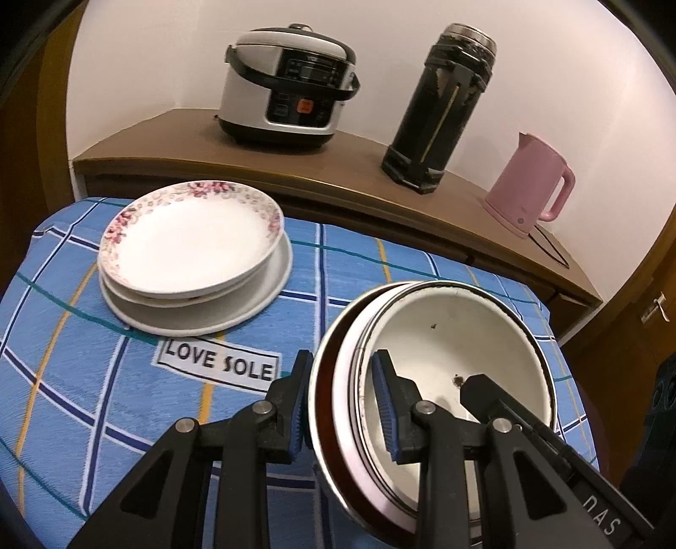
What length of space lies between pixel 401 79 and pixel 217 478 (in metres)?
0.788

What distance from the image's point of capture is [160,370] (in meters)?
0.145

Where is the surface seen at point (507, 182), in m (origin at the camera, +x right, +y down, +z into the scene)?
(0.377, -0.246, 0.460)

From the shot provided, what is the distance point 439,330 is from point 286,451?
4.02 inches

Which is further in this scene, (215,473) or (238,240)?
(238,240)

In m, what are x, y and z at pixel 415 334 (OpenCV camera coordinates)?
(0.040, 0.023, 0.131)

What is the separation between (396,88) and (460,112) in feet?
1.030

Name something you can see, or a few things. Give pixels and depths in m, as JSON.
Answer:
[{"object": "tall black flask", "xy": [440, 110], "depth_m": 0.294}, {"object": "pink kettle", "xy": [528, 183], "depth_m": 0.422}, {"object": "wooden sideboard", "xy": [177, 146], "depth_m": 0.292}, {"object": "rice cooker", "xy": [287, 85], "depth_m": 0.263}, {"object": "flower-rimmed plate", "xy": [189, 243], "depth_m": 0.232}]

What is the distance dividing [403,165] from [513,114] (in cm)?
54.7

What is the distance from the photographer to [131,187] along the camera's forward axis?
0.893ft

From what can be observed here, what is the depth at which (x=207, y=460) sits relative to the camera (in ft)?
0.204

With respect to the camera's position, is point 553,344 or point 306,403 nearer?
point 306,403

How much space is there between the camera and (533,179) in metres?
0.411

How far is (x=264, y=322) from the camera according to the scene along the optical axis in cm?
20.4

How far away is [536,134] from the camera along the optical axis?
54.4 centimetres

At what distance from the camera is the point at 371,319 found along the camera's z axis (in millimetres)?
96

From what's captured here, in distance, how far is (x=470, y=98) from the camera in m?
0.292
